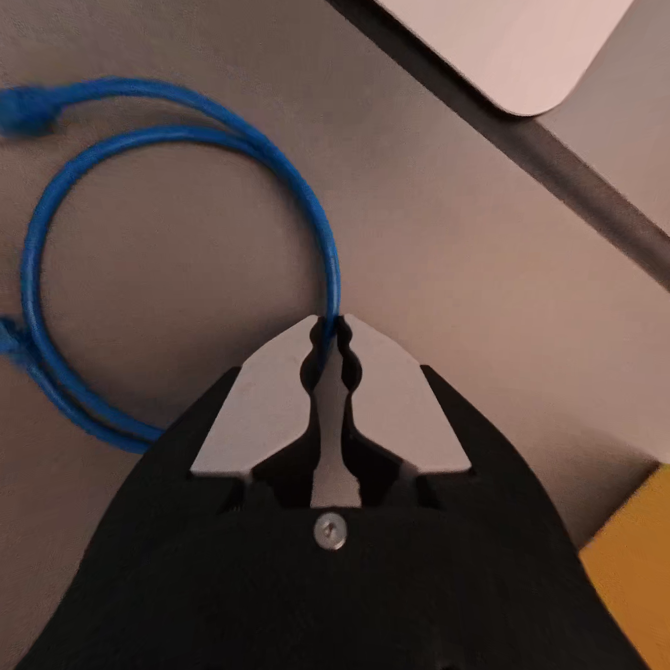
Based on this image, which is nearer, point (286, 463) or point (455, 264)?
point (286, 463)

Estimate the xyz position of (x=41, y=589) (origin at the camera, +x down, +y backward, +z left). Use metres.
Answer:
(0.141, -0.155, 0.162)

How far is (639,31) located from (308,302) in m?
0.228

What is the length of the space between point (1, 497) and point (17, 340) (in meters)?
0.088

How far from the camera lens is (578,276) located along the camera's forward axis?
16.4 cm

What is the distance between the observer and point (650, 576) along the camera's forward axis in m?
0.150

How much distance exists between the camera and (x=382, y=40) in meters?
0.141

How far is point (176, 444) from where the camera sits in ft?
0.229

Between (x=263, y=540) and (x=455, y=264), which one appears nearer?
(x=263, y=540)

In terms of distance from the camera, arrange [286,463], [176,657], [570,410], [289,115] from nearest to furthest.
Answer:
[176,657], [286,463], [289,115], [570,410]

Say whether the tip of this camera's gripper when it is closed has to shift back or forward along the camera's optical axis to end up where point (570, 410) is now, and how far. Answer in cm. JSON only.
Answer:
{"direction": "forward", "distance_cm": 2.8}

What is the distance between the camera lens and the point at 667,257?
167 mm

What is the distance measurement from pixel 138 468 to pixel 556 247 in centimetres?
21.2

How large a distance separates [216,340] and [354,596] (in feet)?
0.433

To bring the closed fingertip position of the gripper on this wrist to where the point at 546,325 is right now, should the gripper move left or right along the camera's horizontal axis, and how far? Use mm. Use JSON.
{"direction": "right", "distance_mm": 126}

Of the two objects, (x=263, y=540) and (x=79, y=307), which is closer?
(x=263, y=540)

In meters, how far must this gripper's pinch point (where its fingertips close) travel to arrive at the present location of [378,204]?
0.068

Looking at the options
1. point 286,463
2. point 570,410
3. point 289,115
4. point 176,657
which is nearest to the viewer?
point 176,657

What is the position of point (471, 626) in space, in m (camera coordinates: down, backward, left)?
(0.041, -0.040, -0.019)

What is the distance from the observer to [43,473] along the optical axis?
0.491 feet

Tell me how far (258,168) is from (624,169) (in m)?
0.202

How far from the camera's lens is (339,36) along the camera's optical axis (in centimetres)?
13.9

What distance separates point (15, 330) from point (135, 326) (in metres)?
0.053

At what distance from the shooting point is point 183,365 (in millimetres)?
150

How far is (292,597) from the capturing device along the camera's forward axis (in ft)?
0.140

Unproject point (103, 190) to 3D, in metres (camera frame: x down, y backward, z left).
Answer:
(-0.071, -0.138, 0.114)

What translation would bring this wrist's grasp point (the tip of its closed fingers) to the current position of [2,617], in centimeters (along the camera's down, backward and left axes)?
(16.3, -1.0, 18.2)
